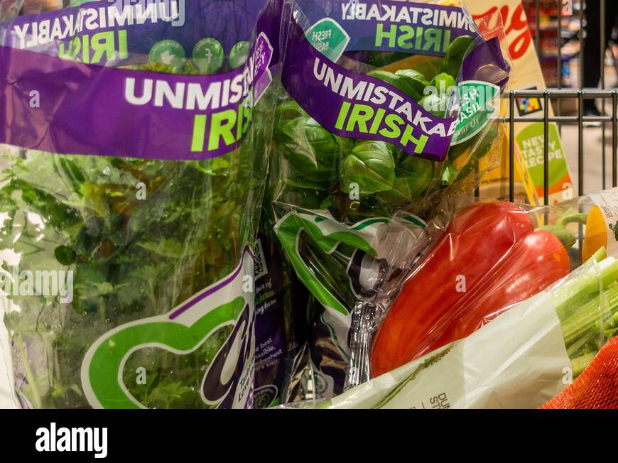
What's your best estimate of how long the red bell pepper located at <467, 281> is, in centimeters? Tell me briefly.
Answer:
Probably 12.0 cm.
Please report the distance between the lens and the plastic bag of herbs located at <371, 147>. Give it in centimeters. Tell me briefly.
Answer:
The camera is 63.4 cm from the plastic bag of herbs located at <371, 147>.
